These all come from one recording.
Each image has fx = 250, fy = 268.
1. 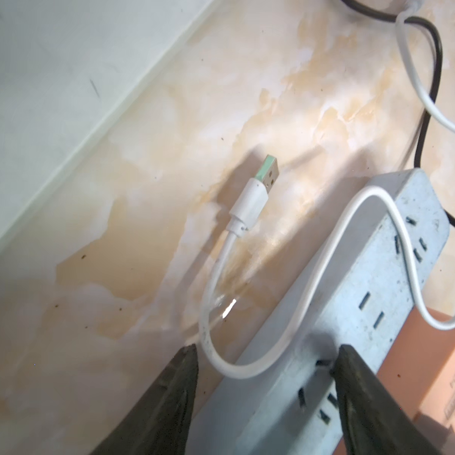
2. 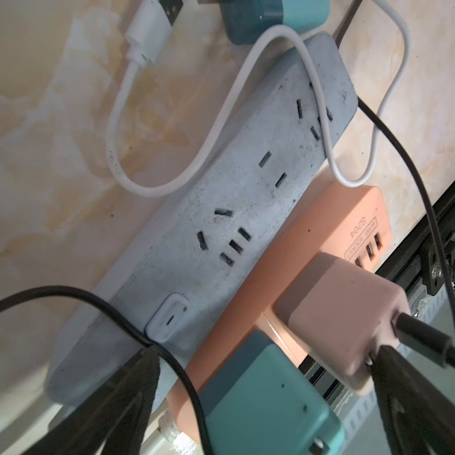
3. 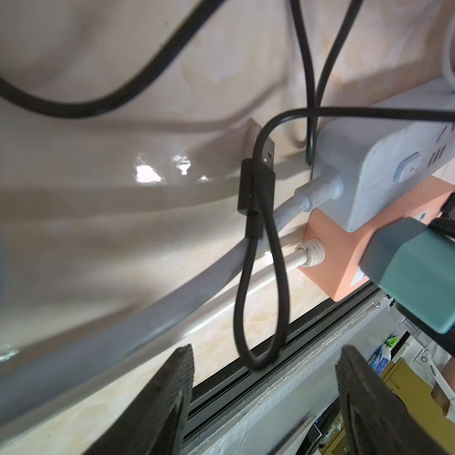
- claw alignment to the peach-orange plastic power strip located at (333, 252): Right: 3.8 cm; up: 1.4 cm.
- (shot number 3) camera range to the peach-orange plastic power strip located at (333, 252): 13.3 cm.
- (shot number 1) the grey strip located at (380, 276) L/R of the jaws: Right.
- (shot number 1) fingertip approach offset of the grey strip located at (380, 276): 2.3 cm.
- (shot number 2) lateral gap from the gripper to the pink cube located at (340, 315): Right: 3.2 cm.
